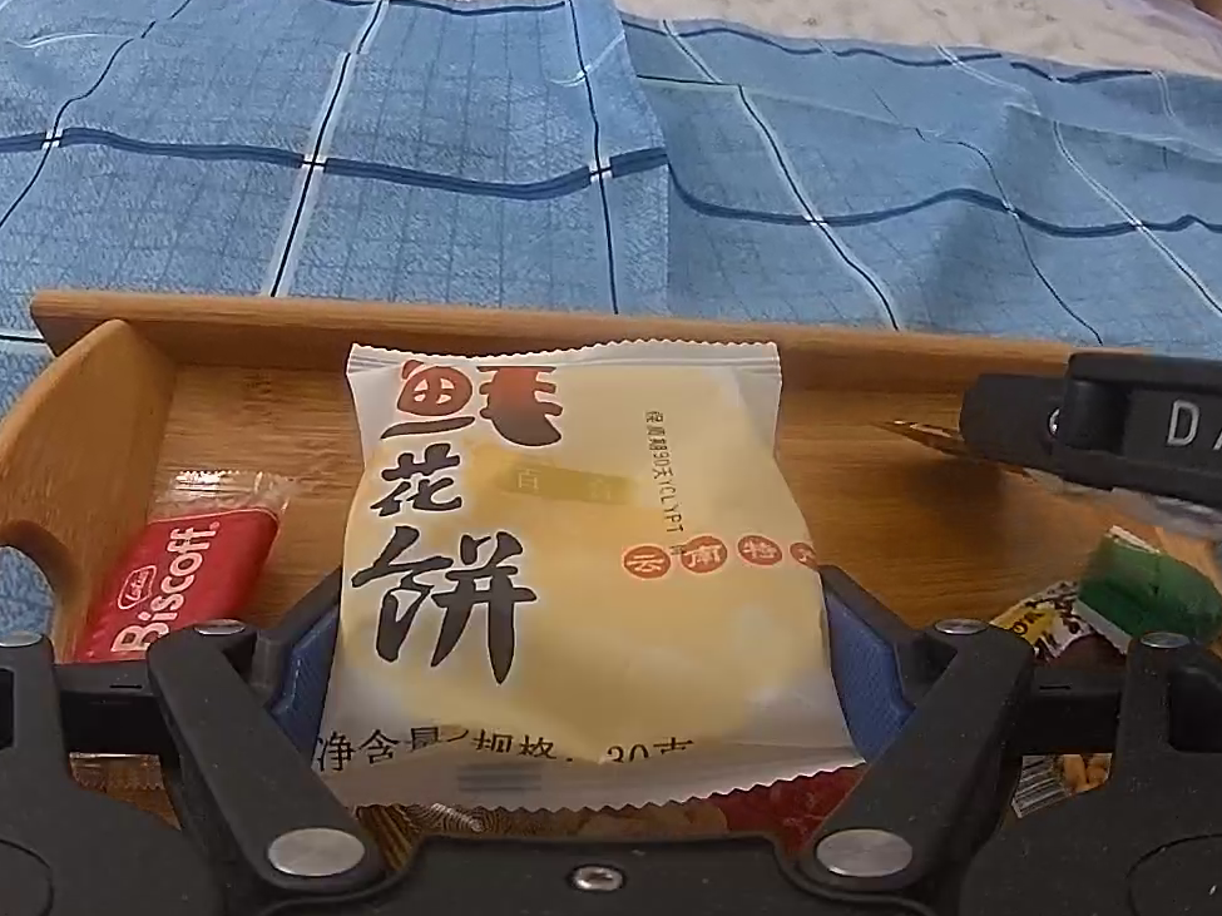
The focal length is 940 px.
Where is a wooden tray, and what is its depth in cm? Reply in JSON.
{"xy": [478, 325], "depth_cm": 24.9}
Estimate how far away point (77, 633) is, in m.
0.163
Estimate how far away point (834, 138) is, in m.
0.428
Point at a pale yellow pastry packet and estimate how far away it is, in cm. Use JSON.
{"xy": [578, 544], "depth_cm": 14.1}
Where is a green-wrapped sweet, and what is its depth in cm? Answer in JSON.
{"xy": [1148, 588], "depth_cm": 20.8}
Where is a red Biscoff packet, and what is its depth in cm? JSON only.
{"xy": [183, 588], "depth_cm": 16.6}
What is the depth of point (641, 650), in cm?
12.6
